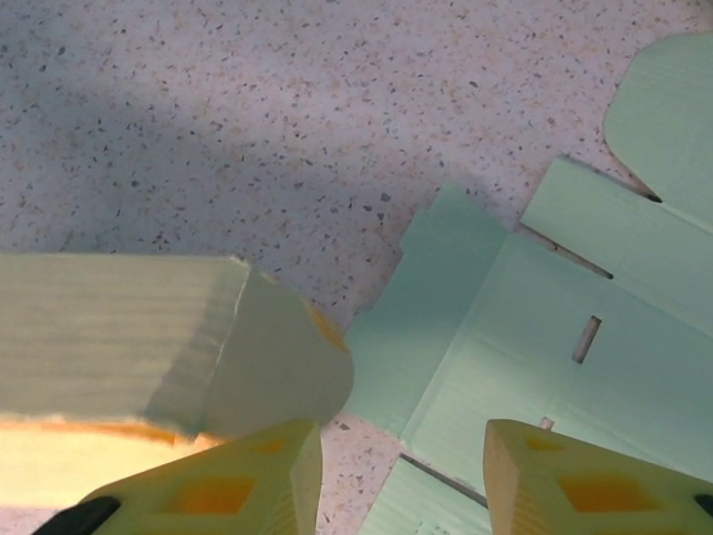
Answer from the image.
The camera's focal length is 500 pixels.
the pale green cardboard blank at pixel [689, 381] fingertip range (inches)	6.2
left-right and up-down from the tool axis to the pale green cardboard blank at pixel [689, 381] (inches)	4.5 right; 2.4 down
